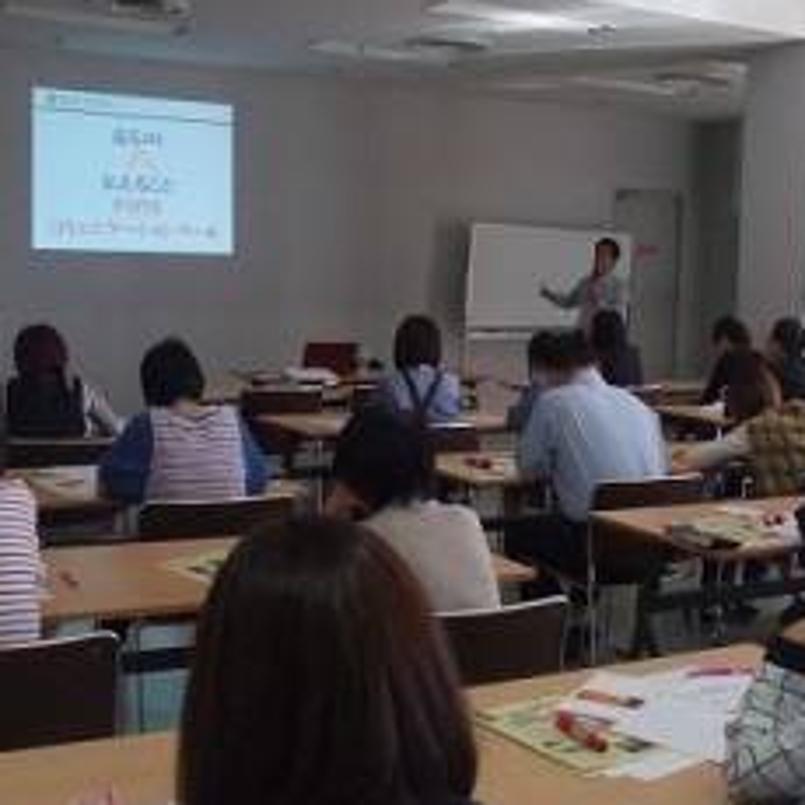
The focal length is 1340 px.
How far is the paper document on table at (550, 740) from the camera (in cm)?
223.0
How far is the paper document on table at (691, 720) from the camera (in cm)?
235.3
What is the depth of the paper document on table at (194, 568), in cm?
346.9
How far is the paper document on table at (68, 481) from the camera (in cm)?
467.6
